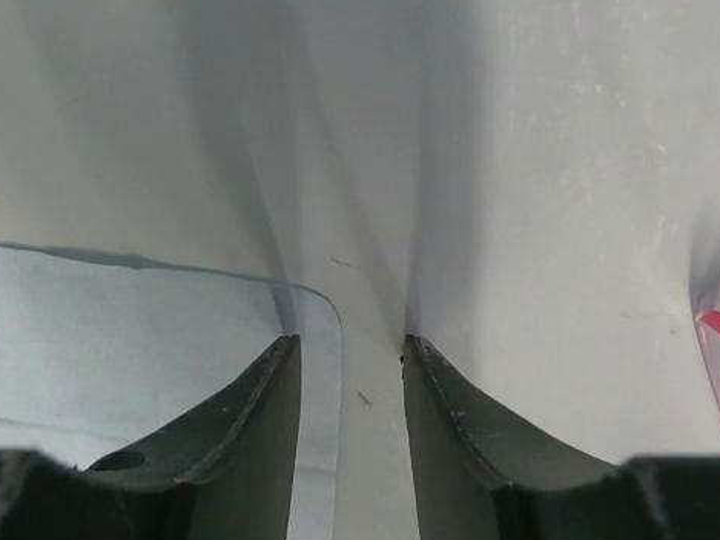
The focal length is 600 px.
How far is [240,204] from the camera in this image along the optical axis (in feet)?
0.454

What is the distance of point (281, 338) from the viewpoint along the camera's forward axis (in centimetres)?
14.1

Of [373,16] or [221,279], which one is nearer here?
[373,16]

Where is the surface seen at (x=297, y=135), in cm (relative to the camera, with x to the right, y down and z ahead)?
(-1.3, -2.9, 12.9)

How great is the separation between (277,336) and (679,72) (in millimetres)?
106

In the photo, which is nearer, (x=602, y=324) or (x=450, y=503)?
(x=450, y=503)

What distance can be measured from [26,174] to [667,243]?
0.147 meters

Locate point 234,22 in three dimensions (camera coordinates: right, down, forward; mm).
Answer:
(-25, -49, 119)

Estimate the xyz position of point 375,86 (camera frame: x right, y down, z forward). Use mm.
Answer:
(3, -37, 121)

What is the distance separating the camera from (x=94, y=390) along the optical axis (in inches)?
6.85

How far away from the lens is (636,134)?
0.118 m

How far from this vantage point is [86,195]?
0.470 feet

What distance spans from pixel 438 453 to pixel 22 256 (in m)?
0.122

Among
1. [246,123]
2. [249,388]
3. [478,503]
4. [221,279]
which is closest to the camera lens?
[478,503]

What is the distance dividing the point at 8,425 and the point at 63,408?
0.024 metres

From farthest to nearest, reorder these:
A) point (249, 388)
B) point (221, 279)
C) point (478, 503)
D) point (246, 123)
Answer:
point (221, 279), point (246, 123), point (249, 388), point (478, 503)

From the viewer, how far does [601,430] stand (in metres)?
0.153

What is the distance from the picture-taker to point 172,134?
13.3cm

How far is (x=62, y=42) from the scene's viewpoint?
4.98 inches

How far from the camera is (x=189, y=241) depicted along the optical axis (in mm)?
145

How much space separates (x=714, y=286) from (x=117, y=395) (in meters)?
0.158

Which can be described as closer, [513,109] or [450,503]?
[450,503]
